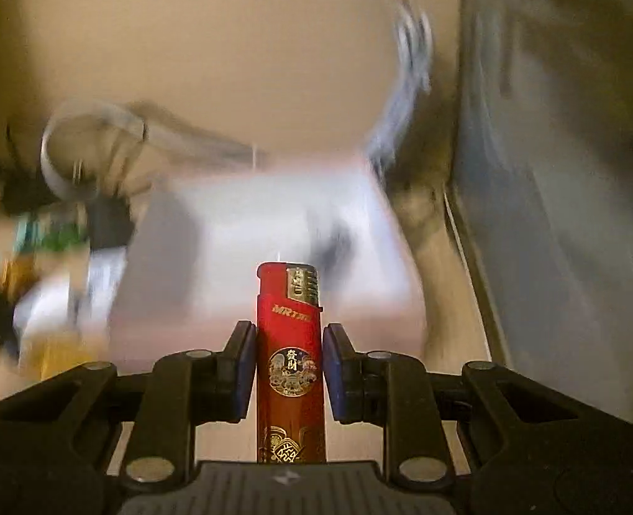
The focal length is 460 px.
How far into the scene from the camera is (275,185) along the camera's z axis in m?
0.47

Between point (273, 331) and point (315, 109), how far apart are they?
407mm

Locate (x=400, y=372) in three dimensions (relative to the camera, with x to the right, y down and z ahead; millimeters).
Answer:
(16, 22, 87)

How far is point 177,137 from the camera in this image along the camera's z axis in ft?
1.68

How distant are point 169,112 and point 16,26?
22.7cm

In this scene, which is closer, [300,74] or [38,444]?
[38,444]

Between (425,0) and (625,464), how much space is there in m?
0.44

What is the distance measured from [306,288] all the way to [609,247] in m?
0.14

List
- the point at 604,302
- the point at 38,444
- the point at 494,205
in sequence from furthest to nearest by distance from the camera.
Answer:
1. the point at 494,205
2. the point at 604,302
3. the point at 38,444

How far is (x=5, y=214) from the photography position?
1.726 ft

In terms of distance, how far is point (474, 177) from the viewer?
0.43 metres

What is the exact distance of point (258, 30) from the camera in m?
0.43

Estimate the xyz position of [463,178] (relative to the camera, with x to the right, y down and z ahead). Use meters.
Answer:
(0.155, -0.081, 0.479)

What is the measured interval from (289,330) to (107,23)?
0.46 meters

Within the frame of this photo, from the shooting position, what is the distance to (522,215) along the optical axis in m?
0.30

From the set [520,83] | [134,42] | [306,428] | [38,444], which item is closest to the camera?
[38,444]

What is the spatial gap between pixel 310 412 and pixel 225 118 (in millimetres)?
441

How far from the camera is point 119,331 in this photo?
0.28 meters

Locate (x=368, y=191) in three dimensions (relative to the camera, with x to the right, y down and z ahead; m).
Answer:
(0.048, -0.061, 0.440)

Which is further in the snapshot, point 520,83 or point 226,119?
point 226,119

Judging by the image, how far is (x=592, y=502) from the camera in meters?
0.05

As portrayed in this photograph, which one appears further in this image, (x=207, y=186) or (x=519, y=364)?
(x=207, y=186)

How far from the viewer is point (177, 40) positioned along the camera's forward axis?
1.437ft
